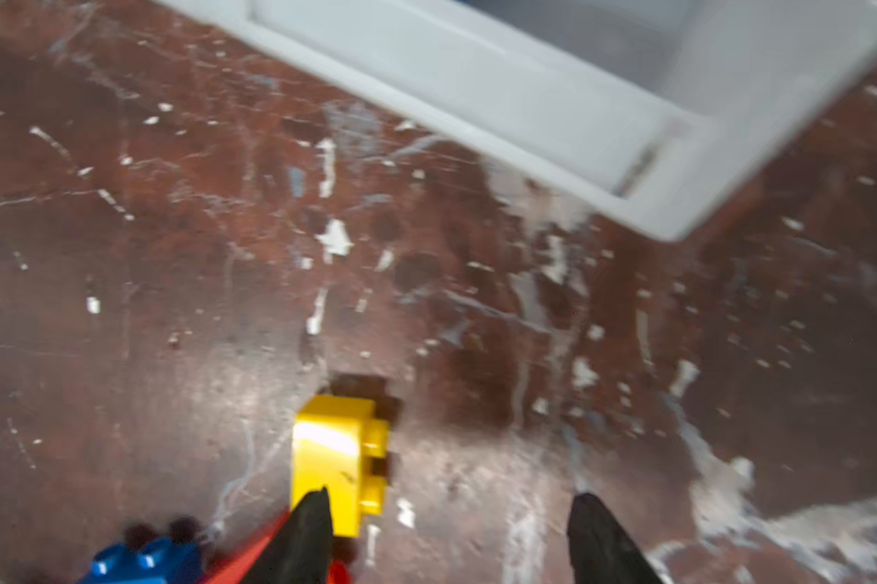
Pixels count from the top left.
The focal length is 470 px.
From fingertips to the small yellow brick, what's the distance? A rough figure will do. About 0.05 metres
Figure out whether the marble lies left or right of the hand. Left
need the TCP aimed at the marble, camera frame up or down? Up
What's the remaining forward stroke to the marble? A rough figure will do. About 0.07 metres
